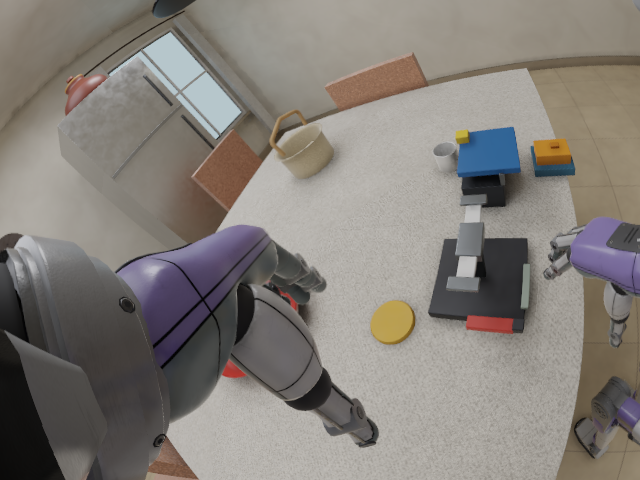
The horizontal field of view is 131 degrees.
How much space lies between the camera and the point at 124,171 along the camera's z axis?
1.516 meters

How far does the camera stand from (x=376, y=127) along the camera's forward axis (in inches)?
39.05

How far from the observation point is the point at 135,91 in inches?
59.19

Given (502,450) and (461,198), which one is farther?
(461,198)

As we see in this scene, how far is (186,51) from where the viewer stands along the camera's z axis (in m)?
2.679

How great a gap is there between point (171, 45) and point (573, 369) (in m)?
4.068

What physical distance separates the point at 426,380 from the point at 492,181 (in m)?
0.394

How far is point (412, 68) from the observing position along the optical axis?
0.955m

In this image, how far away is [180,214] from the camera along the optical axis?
6.070 ft

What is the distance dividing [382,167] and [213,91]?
10.436 ft

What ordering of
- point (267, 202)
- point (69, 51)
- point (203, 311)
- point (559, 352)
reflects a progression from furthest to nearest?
point (69, 51), point (267, 202), point (559, 352), point (203, 311)

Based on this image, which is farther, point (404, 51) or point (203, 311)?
point (404, 51)

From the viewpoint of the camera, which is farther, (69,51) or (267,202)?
(69,51)

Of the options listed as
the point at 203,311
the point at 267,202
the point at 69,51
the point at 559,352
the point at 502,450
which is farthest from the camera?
the point at 69,51

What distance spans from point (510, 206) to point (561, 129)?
156.7 cm

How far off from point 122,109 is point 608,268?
2262mm

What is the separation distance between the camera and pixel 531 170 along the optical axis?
1.632ft

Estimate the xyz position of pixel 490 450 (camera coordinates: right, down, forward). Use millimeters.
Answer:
(245, 302, 268)

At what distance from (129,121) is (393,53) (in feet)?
8.015

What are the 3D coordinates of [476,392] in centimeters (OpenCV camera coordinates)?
(24.0, 23.4, 33.8)

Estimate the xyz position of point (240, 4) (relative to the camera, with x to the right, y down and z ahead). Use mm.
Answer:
(-894, -2647, 2273)

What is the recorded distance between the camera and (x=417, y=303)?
1.629 feet

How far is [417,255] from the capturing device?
0.562 metres
